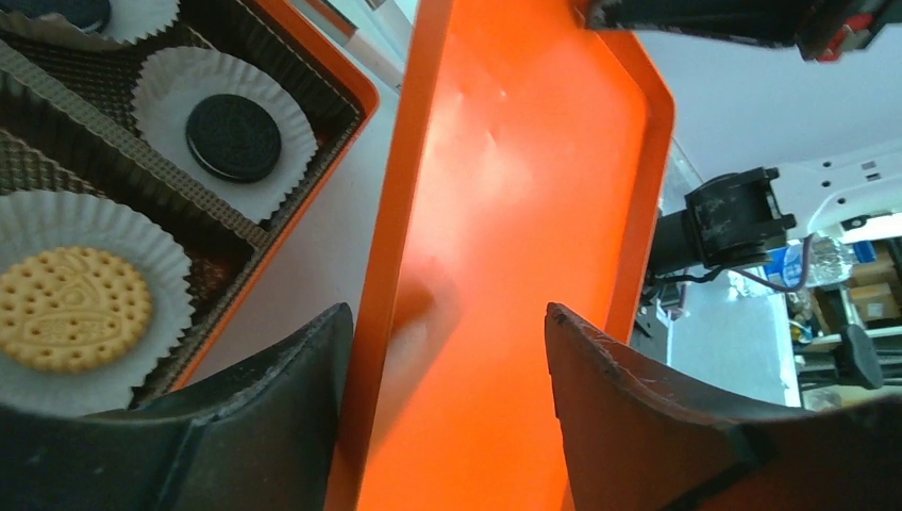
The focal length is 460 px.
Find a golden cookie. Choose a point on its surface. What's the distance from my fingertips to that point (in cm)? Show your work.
Where the fingertips would meet: pixel (448, 311), depth ≈ 14.9 cm
Golden cookie: pixel (73, 292), depth ≈ 17.0 cm
Ahead = object depth − fingertip depth = 17.0 − 14.9 = 2.1 cm
Right of the fingertips ≈ -14.1 cm
Down from the fingertips ≈ -0.4 cm
Total distance = √(ahead² + right² + down²) = √(2.1² + (-14.1)² + (-0.4)²) = 14.3 cm
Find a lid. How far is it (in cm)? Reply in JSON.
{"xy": [518, 208], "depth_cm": 18.3}
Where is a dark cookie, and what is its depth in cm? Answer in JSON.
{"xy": [233, 133], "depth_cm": 23.2}
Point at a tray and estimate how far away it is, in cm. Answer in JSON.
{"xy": [73, 149], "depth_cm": 17.6}
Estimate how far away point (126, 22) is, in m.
0.209
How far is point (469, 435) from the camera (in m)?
0.172
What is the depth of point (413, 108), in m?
0.125
